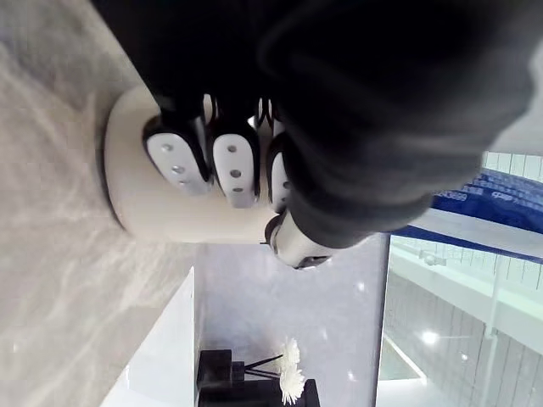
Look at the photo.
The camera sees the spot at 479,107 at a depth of 2 inches.
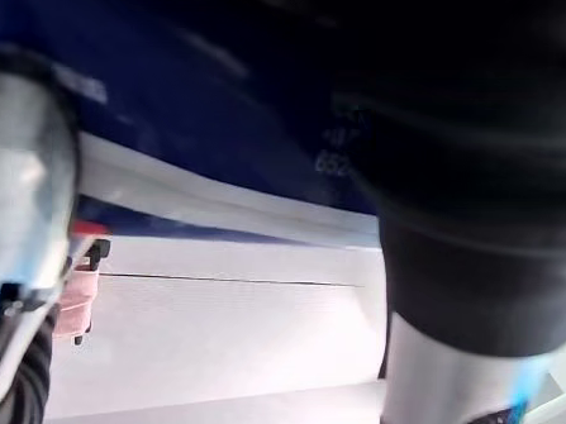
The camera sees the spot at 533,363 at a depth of 3 inches.
